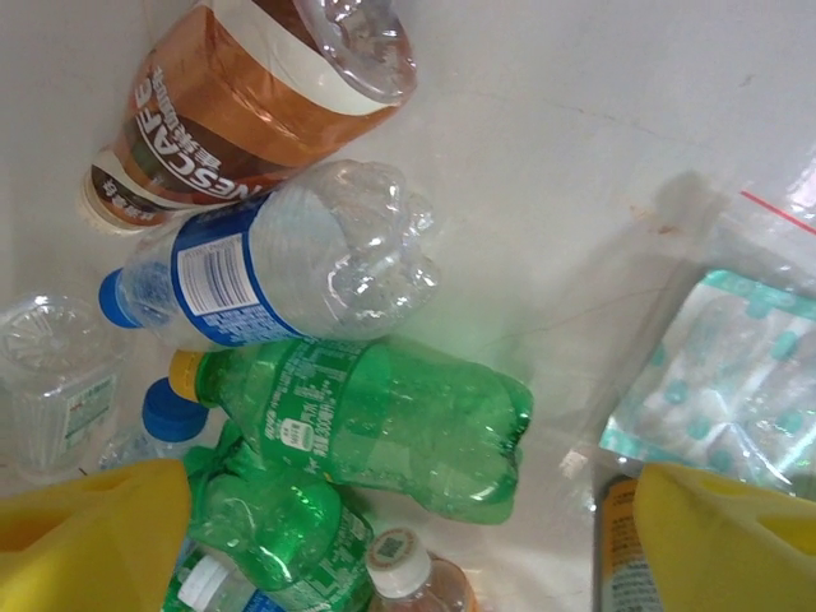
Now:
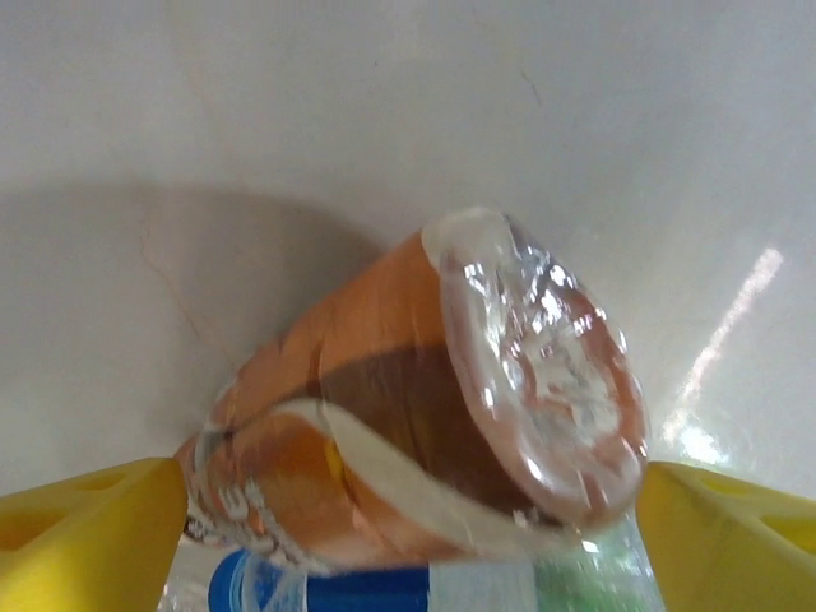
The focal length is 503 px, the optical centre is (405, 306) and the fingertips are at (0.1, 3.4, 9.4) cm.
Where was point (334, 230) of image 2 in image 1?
out of view
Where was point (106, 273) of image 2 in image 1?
out of view
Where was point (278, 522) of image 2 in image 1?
[167, 92]
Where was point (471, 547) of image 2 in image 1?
[272, 60]
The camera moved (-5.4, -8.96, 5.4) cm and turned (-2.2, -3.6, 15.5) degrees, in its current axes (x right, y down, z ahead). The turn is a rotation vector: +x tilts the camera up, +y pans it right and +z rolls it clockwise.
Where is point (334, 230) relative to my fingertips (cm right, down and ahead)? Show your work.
In image 1: out of view, so can't triangulate
Depth by eye ~ 12.4 cm
Right of the camera = (x - centre x) * depth / focal length = (334 - 405) * 12.4 / 503 = -1.8 cm
Down from the camera = (y - centre y) * depth / focal length = (230 - 306) * 12.4 / 503 = -1.9 cm
Offset = (right, down, depth) - fingertips = (-1.8, -1.9, 12.4) - (0.1, 3.4, 9.4) = (-1.9, -5.3, 3.0) cm
Between the fingers? no
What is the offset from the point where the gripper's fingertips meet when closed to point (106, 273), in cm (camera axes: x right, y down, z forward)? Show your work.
In image 1: out of view, so can't triangulate
Depth by eye ~ 15.2 cm
Right of the camera = (x - centre x) * depth / focal length = (106 - 405) * 15.2 / 503 = -9.0 cm
Down from the camera = (y - centre y) * depth / focal length = (273 - 306) * 15.2 / 503 = -1.0 cm
Offset = (right, down, depth) - fingertips = (-9.0, -1.0, 15.2) - (0.1, 3.4, 9.4) = (-9.1, -4.4, 5.8) cm
Between the fingers? no
